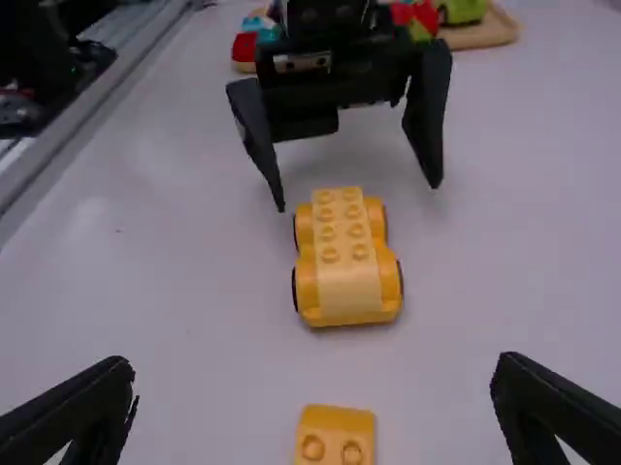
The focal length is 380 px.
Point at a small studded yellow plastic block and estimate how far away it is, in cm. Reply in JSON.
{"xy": [335, 435], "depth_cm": 15.7}
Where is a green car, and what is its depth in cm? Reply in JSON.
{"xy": [458, 16], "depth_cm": 51.2}
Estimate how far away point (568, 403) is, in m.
0.07
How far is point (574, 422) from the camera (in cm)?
6.7
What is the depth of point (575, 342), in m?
0.19
